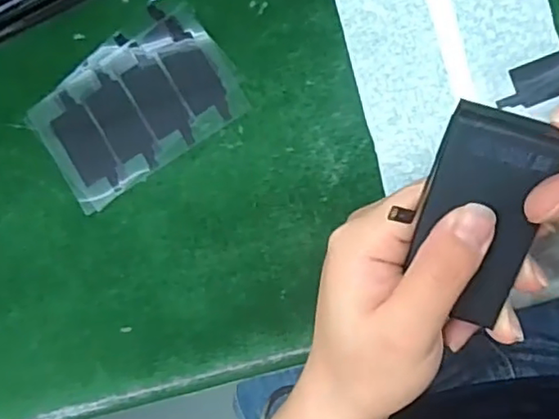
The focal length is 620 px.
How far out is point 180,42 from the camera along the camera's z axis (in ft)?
1.001

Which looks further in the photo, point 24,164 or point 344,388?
point 24,164

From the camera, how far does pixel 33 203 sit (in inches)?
12.42

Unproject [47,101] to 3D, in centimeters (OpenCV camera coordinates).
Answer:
(-11.3, -5.3, 31.7)

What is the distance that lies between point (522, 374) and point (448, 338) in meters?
0.241

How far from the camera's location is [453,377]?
44.9 cm

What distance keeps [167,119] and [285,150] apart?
6.0 cm

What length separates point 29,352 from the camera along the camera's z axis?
1.038 feet

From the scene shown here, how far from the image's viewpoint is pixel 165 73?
12.03 inches

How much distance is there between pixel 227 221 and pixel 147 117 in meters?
0.064

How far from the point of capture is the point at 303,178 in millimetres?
287

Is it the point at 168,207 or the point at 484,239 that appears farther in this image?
the point at 168,207

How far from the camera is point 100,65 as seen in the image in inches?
12.25

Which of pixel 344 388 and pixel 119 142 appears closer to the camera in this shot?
pixel 344 388

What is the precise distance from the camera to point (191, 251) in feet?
0.972

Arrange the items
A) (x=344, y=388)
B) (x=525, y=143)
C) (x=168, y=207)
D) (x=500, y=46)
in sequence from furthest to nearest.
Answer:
1. (x=168, y=207)
2. (x=500, y=46)
3. (x=344, y=388)
4. (x=525, y=143)

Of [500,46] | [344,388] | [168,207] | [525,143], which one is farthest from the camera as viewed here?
[168,207]

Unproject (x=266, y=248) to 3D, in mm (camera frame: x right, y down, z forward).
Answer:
(-6, 18, 289)

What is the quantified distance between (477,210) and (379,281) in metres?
0.041

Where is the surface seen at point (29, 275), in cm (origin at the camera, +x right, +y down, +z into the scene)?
(-12.2, 3.3, 31.5)

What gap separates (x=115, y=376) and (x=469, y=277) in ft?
0.603

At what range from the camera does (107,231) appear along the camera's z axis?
0.306 meters

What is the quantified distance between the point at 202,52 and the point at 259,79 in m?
0.031
